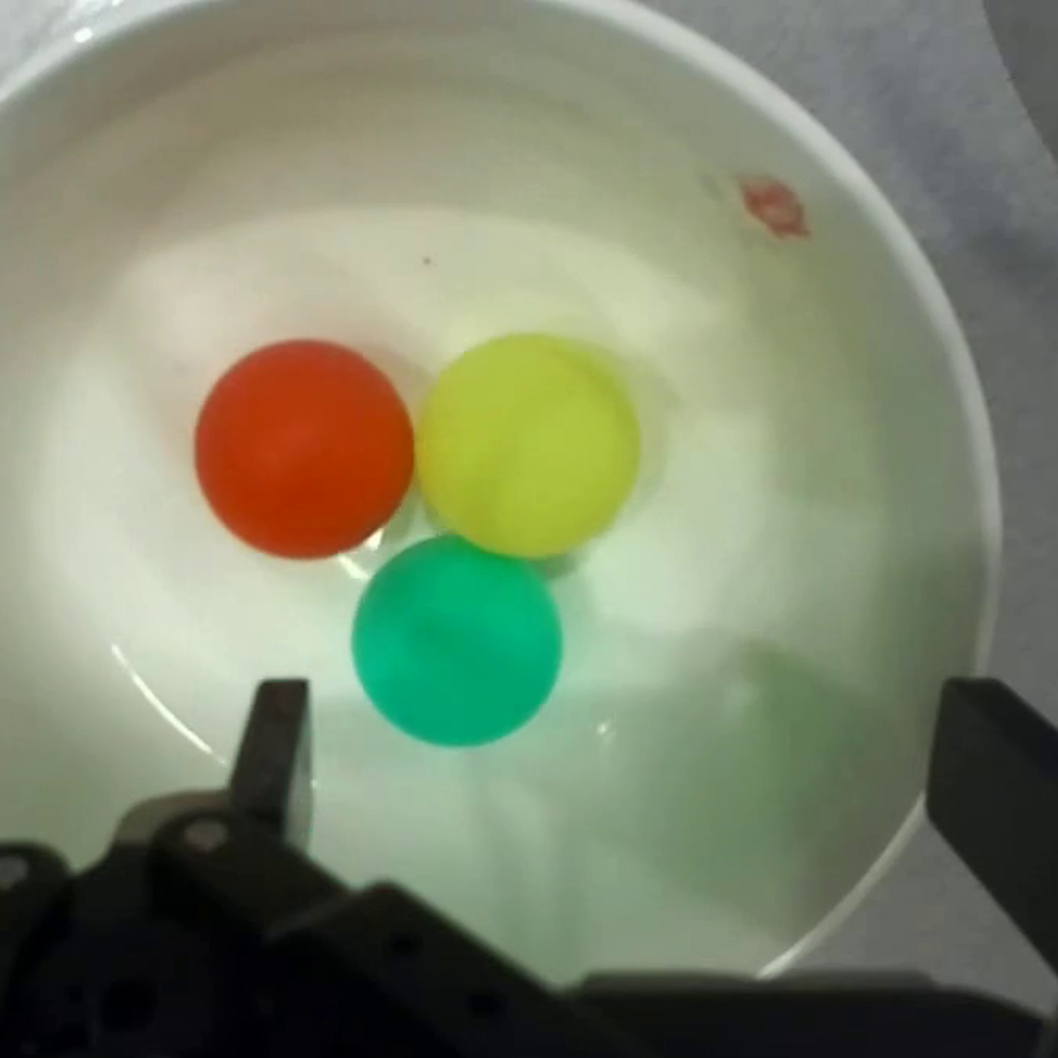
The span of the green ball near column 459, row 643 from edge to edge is 4.0 centimeters.
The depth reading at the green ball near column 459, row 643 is 21.4 centimeters.
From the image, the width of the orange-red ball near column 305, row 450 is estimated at 4.0 centimeters.
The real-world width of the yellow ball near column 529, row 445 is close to 4.0 centimeters.
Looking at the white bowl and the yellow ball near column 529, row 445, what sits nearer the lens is the white bowl.
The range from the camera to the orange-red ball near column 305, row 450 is 20.2 centimeters.
